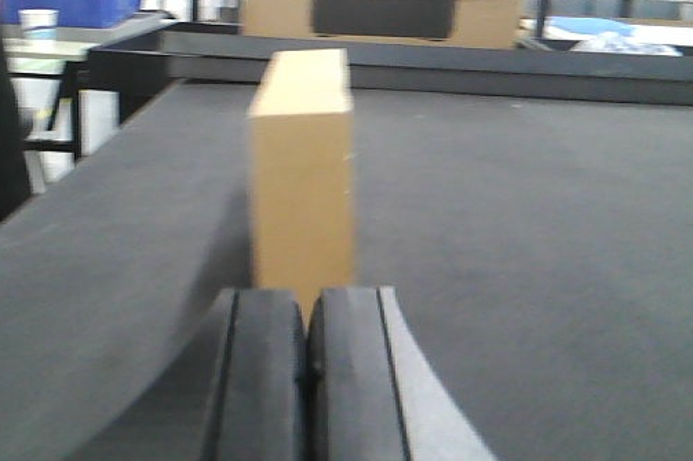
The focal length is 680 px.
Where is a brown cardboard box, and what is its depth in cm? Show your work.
Position in the image: (302, 106)
Edge pixels: (250, 185), (350, 184)
Apparent size = sqrt((350 - 250)^2 + (185 - 184)^2) = 100 px
Real size ≈ 5.4 cm
Distance = focal length * real size / apparent size = 680 * 5.4 / 100 = 36.7 cm
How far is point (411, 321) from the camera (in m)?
0.458
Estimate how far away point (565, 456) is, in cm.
34.4
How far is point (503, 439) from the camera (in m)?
0.353
